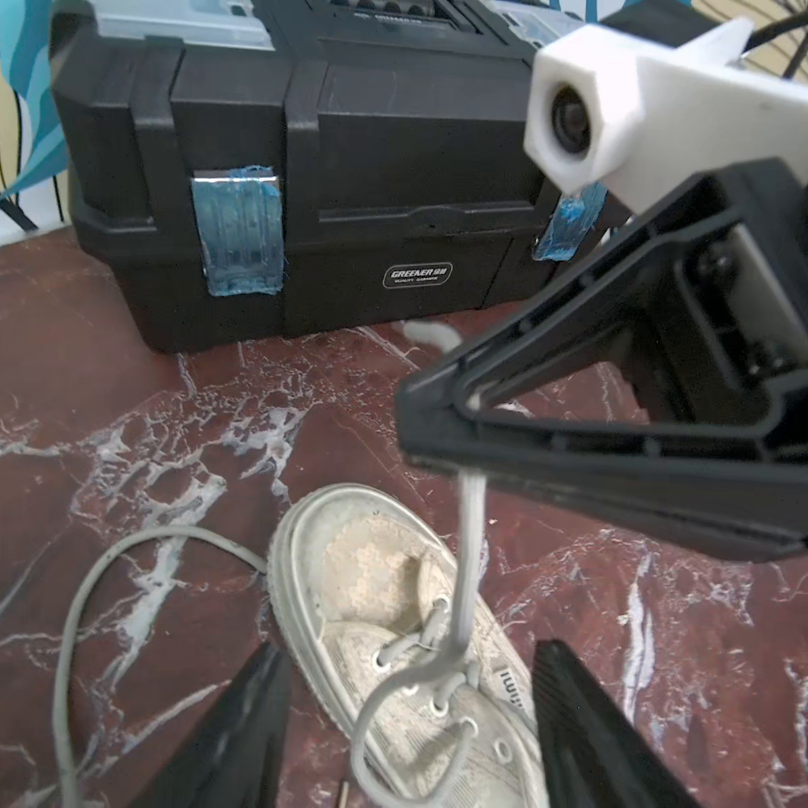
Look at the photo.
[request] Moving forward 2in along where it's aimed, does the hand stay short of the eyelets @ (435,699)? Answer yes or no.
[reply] yes
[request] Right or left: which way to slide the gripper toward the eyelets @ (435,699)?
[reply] right
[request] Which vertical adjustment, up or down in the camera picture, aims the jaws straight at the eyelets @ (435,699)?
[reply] down
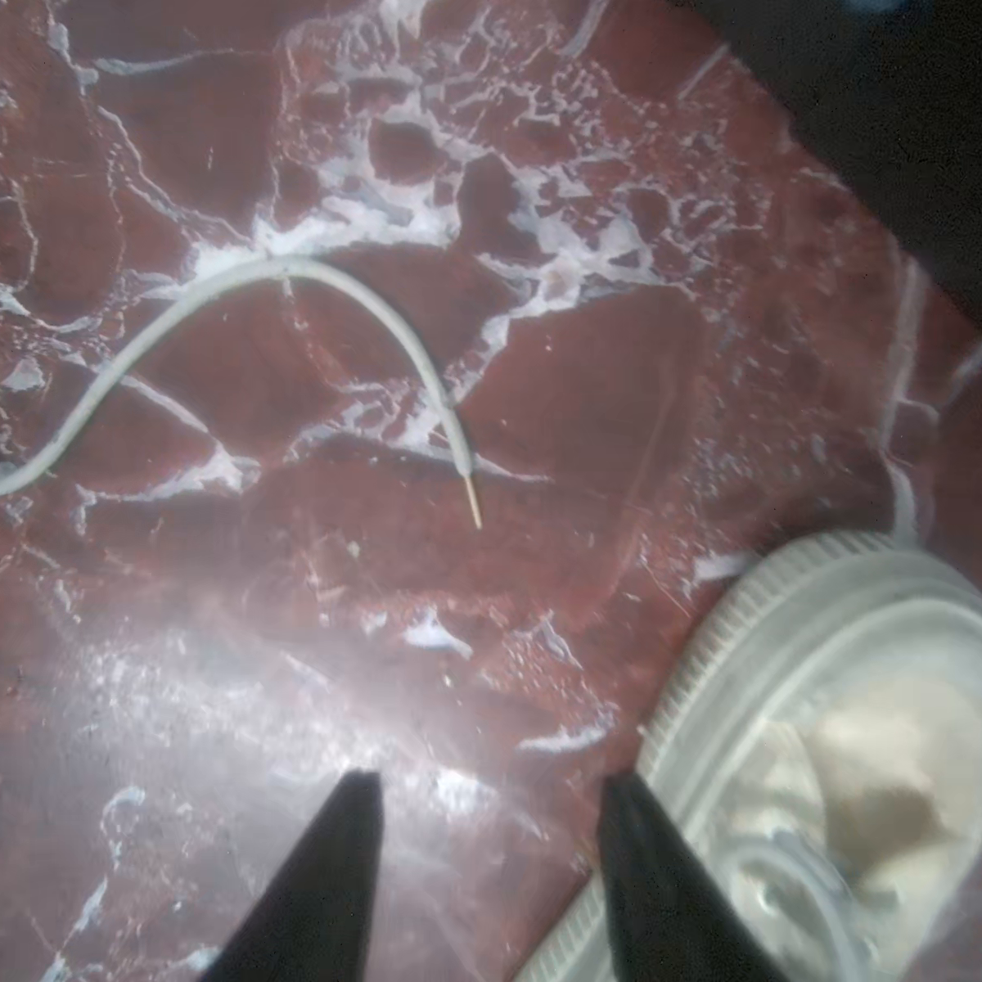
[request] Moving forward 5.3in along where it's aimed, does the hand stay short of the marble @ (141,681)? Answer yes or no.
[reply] no
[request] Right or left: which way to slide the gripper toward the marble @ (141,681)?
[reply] left
